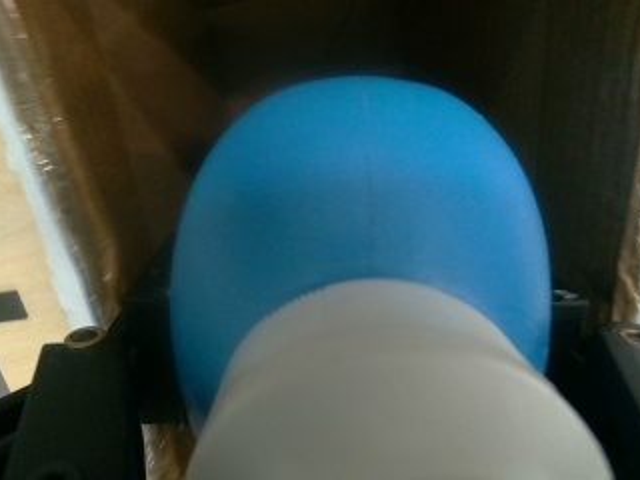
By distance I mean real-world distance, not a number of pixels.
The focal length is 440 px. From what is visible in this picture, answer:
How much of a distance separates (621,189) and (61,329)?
31.6 centimetres

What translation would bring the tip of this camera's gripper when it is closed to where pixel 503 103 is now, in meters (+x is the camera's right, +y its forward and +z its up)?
(0.045, 0.000, 0.043)

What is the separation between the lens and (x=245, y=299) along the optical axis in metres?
0.078

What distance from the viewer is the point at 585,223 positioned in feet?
0.281

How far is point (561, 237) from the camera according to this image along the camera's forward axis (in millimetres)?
88

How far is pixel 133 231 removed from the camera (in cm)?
8.5

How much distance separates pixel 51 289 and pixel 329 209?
0.269 m

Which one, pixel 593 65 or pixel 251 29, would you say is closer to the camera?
pixel 593 65

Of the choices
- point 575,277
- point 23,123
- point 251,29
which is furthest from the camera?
point 251,29

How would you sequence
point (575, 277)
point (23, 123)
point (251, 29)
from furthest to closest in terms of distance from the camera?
point (251, 29), point (575, 277), point (23, 123)

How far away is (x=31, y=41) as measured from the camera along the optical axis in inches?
2.52

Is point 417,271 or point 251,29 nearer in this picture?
point 417,271

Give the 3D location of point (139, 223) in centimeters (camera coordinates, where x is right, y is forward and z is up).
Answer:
(-3.8, 8.8, 0.4)

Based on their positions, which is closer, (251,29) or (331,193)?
(331,193)

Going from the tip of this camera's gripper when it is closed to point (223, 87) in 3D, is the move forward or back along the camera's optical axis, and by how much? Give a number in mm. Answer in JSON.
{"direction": "forward", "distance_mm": 100}

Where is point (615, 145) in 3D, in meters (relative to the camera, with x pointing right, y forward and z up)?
(0.050, 0.076, 0.016)

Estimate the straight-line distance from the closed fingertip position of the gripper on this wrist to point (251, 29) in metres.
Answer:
0.149

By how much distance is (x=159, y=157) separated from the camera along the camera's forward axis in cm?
11.2

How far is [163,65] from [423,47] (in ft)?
0.386

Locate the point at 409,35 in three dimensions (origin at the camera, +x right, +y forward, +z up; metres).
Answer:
(0.041, 0.207, 0.096)

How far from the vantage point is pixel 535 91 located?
0.323ft

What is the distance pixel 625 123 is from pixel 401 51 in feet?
0.522

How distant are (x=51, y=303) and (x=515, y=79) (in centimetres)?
29.5

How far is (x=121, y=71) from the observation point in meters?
0.095

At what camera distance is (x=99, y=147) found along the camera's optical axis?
80 millimetres

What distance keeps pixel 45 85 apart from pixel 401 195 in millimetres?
61

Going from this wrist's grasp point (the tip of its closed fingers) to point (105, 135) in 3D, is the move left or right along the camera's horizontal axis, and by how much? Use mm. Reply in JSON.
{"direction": "left", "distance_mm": 44}
